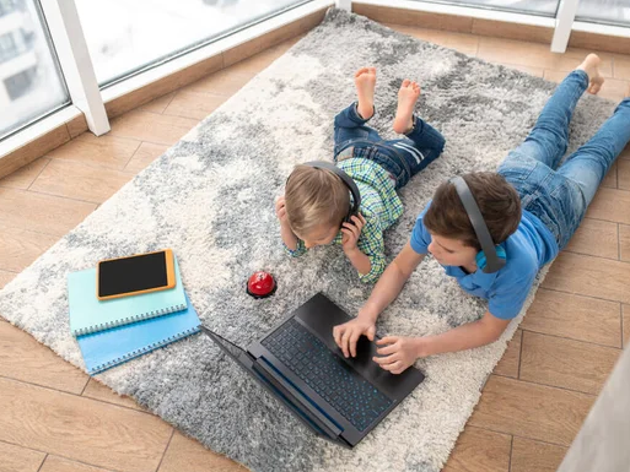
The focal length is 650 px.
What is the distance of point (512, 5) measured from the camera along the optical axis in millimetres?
2394

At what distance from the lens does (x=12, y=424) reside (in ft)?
4.47

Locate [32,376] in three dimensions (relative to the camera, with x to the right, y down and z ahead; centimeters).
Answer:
(-61, 31, 144)

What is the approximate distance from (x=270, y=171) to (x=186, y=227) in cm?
30

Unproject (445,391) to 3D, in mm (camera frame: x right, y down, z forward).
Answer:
(278, 333, 1387)

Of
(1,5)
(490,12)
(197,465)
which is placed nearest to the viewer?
(197,465)

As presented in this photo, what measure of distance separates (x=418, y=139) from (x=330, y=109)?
374mm

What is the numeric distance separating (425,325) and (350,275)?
0.23 metres

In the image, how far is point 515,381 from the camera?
4.64 feet

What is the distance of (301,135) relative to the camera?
1.97 meters

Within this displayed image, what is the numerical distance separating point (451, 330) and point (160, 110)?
1.20 meters

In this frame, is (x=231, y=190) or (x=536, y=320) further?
(x=231, y=190)

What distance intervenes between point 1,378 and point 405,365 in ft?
2.87

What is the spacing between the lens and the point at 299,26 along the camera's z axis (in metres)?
2.39

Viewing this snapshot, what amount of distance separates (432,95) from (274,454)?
1268 millimetres

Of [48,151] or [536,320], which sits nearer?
[536,320]

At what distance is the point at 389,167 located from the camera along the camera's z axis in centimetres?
172

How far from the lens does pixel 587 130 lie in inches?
75.8

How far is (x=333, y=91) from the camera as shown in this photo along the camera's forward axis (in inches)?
83.2

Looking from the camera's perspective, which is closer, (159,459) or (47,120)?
(159,459)

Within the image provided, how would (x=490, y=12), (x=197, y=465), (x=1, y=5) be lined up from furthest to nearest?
(x=490, y=12)
(x=1, y=5)
(x=197, y=465)

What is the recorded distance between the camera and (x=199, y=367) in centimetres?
143

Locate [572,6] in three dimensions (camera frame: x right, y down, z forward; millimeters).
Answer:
(871, -776, 2176)
